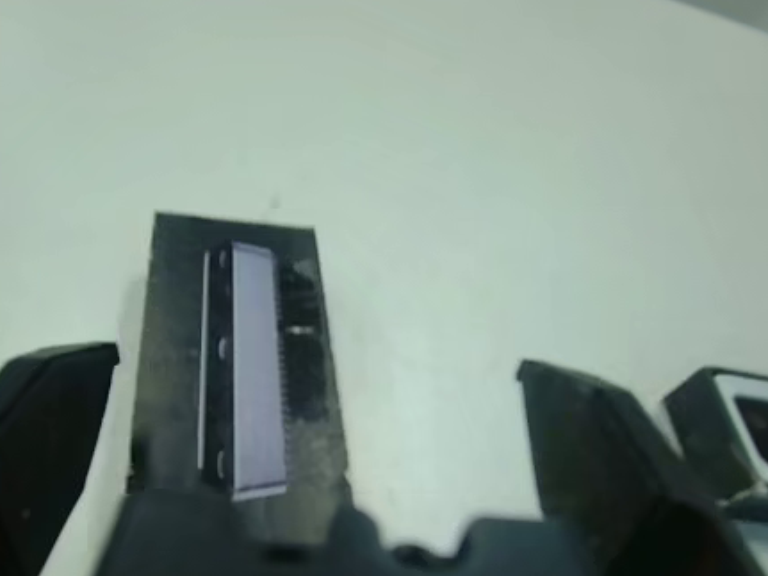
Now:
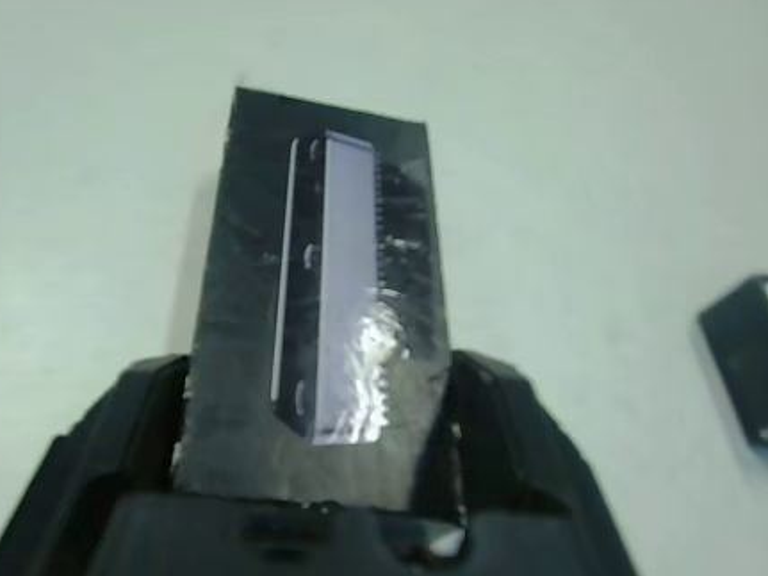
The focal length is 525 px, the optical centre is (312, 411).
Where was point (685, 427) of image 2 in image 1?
hidden
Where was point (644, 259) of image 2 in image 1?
[617, 349]
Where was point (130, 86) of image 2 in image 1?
[192, 199]
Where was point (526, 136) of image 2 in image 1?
[518, 243]
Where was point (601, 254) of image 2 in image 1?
[578, 344]
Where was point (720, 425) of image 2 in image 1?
hidden
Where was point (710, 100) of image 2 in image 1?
[693, 212]
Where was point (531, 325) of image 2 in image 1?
[510, 401]
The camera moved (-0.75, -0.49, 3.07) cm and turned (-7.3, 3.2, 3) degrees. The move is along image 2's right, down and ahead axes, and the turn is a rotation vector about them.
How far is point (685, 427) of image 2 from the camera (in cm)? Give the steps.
Match in image 1: hidden, so can't triangulate
Depth: about 15.9 cm
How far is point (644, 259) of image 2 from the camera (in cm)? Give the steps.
Match in image 1: (617, 349)
Lens distortion: small
Corrected for the turn = (617, 349) rotated by (7.3, -3.2, -3) degrees = (581, 268)
Shift in x = 581 - 644 = -63 px
Pixels from centre = 581 - 312 = 269 px
Depth = (focal length * move right - pixels from centre * move ahead) / shift = (525 * (-0.75) - 269 * 3.07) / (-63) = (-393.75 - 825.83) / (-63) = -1219.58 / (-63) = 19.4 cm
